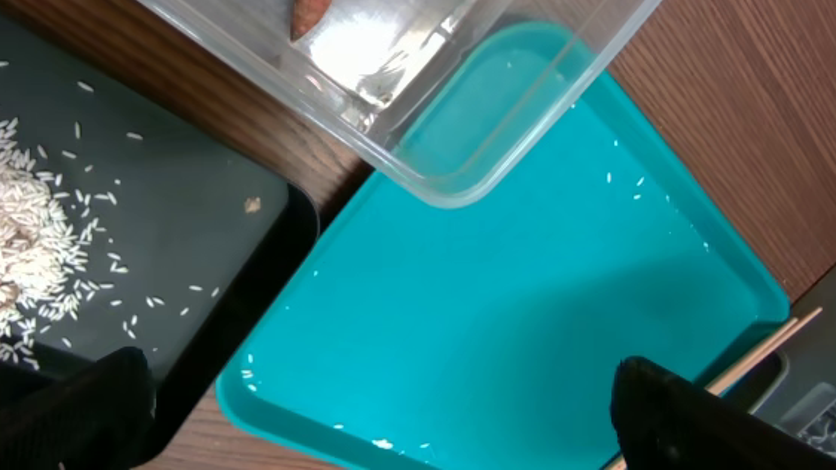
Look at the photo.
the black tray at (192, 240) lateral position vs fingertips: Left by 4.0in
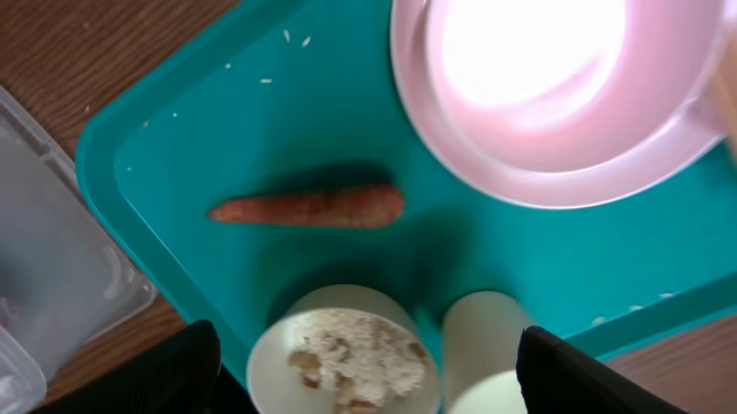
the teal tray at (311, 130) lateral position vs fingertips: Left by 1.4in
